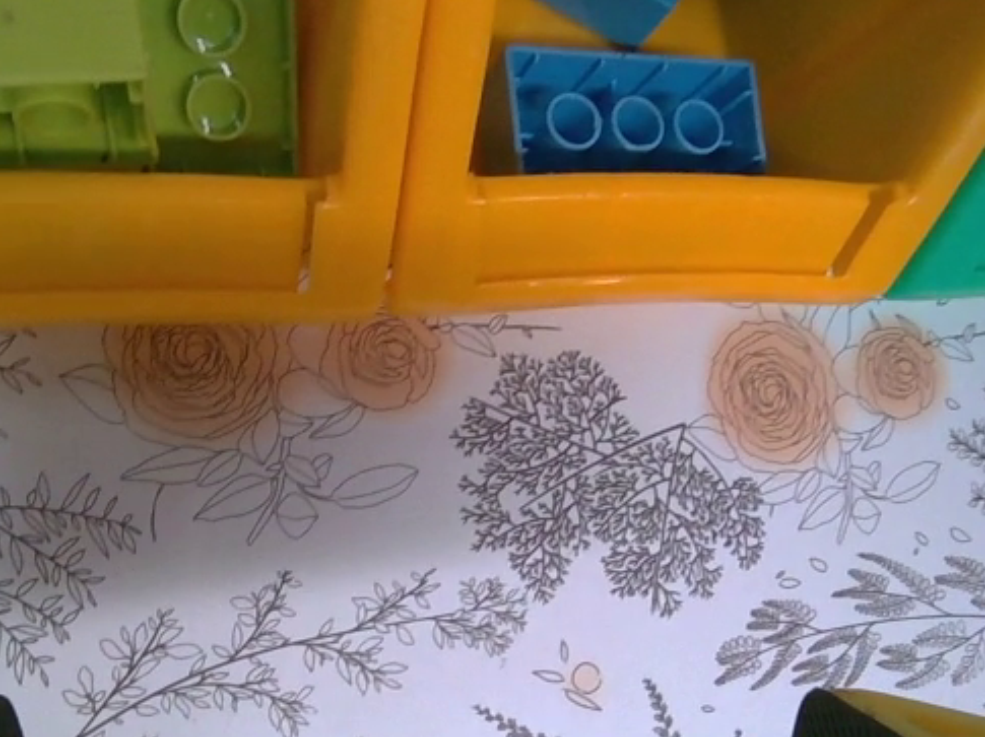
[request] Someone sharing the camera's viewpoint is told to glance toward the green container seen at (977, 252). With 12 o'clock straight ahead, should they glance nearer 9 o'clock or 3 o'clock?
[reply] 3 o'clock
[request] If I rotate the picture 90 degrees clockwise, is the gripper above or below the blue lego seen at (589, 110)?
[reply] Above
